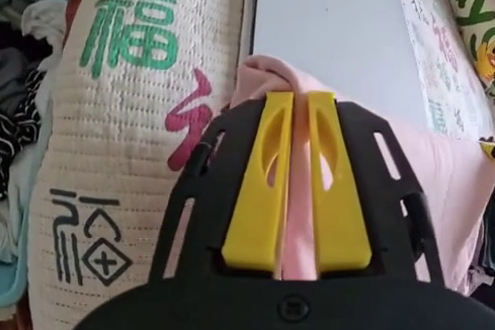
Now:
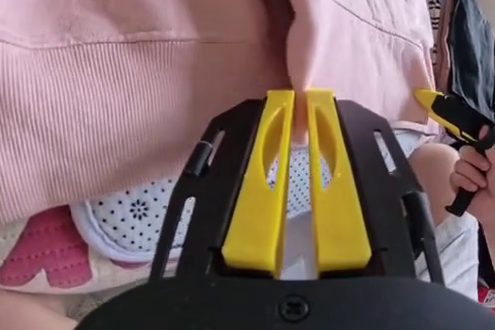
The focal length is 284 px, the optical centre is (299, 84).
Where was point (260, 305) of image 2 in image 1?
on the gripper
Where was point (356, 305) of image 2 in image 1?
on the gripper
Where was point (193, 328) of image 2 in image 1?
on the gripper
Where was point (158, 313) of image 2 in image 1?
on the gripper
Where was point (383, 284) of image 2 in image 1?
on the gripper
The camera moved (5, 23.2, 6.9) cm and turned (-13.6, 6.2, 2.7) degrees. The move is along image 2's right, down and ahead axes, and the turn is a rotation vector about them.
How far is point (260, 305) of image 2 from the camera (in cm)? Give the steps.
Same point in image 1: it moves with the camera, so can't triangulate
Depth ≈ 4.6 cm
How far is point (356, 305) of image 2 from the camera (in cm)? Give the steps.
Same point in image 1: it moves with the camera, so can't triangulate
Depth ≈ 4.5 cm
